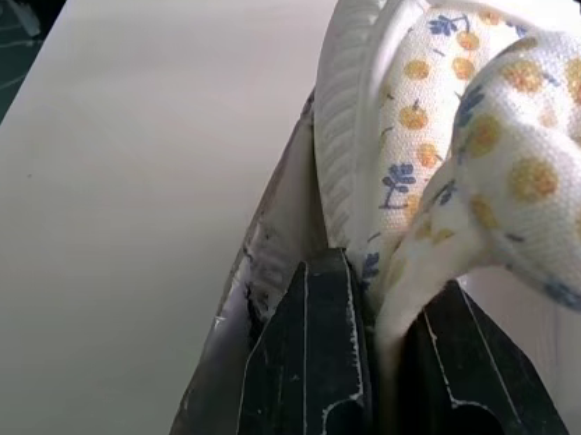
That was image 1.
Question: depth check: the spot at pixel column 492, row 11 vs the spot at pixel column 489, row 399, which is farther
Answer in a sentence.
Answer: The farther one is the spot at pixel column 492, row 11.

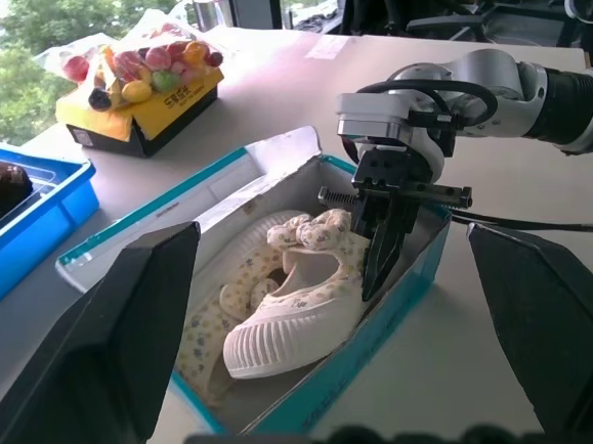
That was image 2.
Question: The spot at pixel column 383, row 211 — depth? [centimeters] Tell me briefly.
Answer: 27.1 cm from the camera.

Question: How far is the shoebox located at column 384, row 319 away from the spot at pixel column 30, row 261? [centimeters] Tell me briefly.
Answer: Roughly 33.6 cm in a straight line.

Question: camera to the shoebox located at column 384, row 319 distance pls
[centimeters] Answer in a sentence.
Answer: The camera is 26.9 cm from the shoebox located at column 384, row 319.

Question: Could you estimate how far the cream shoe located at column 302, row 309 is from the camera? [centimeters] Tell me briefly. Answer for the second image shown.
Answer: Maybe 23.6 cm.

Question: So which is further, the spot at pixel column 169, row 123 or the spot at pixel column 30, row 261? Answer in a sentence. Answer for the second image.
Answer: It would be the spot at pixel column 169, row 123.

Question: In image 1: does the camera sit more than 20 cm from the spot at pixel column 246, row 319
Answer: No.

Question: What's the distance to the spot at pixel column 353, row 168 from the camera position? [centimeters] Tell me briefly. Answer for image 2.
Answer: Approximately 32.7 cm.

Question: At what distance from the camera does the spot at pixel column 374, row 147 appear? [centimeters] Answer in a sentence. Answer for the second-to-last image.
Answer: I'd say 9.5 cm.

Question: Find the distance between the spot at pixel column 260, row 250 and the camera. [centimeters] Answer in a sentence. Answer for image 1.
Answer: I'd say 10.0 cm.

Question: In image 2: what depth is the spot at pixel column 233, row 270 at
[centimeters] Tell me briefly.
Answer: Roughly 29.5 cm.

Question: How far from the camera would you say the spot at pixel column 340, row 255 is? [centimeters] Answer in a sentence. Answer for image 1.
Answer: It's 9.4 cm away.

